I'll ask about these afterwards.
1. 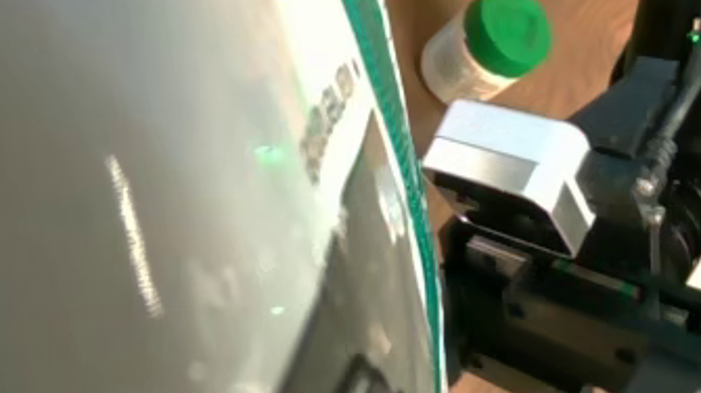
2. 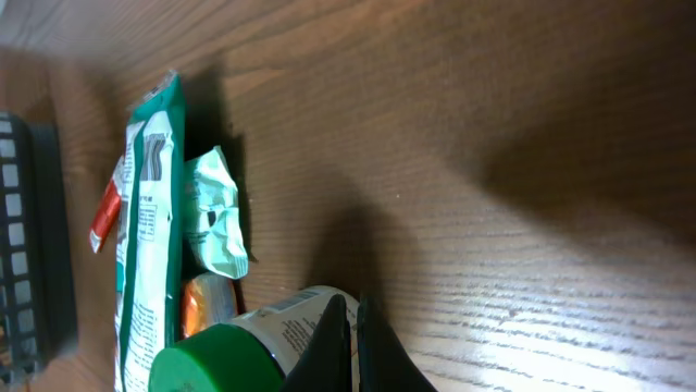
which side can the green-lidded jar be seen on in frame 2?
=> left
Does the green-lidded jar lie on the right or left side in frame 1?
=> right
